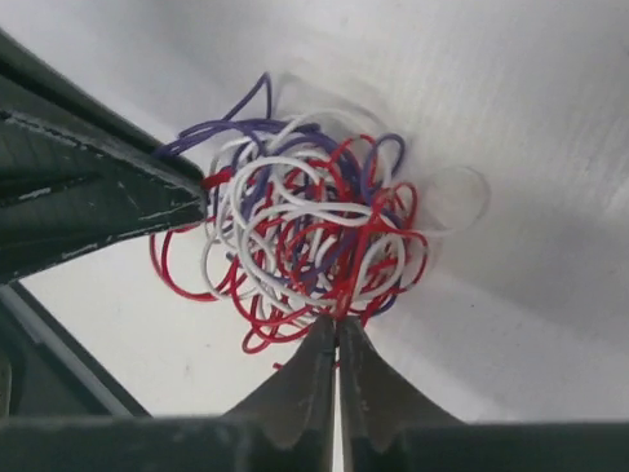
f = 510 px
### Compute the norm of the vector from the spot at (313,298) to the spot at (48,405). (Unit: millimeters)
244mm

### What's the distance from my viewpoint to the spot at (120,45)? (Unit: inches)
9.5in

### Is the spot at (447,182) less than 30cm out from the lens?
yes

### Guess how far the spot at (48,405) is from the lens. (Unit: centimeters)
32.5cm

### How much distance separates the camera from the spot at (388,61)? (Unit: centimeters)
16.2cm

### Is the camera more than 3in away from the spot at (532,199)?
yes

